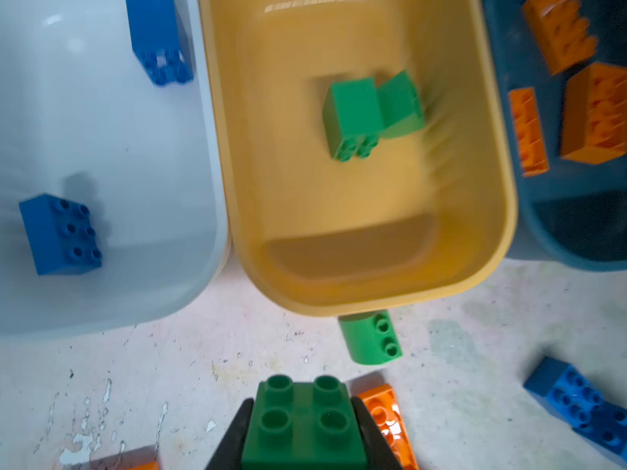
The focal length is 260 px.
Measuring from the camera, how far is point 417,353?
208 mm

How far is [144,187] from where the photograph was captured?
20.1 centimetres

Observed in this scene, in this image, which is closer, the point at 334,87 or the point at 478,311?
the point at 334,87

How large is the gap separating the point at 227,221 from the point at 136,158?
120 mm

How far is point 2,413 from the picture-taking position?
17.5cm

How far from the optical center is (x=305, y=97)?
0.218 meters

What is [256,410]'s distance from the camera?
7.1 cm

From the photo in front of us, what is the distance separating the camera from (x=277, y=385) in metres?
0.078

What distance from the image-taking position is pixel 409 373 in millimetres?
206

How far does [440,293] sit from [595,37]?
24.3cm

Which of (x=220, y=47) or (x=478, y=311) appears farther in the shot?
(x=478, y=311)

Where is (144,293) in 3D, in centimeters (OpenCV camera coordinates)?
(-12.7, 4.2, 19.0)

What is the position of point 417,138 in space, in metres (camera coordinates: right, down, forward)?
(0.082, -0.071, 0.220)

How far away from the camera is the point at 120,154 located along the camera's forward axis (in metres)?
0.202

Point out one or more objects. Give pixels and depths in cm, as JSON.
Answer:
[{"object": "green brick", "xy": [303, 427], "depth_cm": 6.6}]

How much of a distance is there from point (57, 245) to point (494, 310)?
12.59 inches

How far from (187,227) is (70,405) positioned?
0.492 ft
